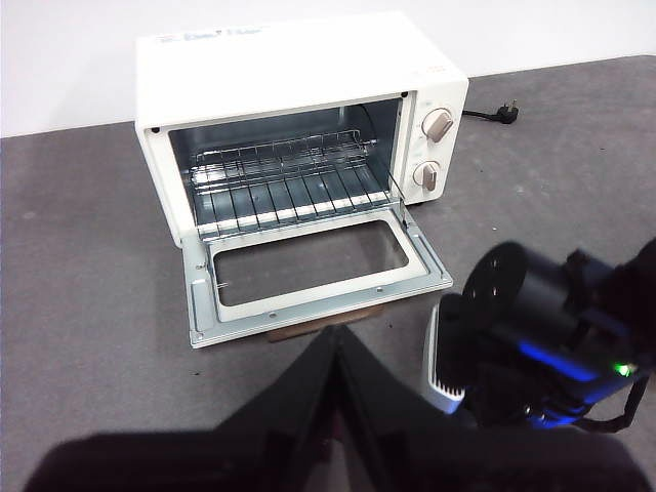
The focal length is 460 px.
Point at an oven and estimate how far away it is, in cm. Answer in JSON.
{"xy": [292, 137], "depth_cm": 70.9}
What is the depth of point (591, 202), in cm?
69.3
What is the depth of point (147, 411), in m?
0.469
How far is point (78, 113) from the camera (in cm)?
79.8
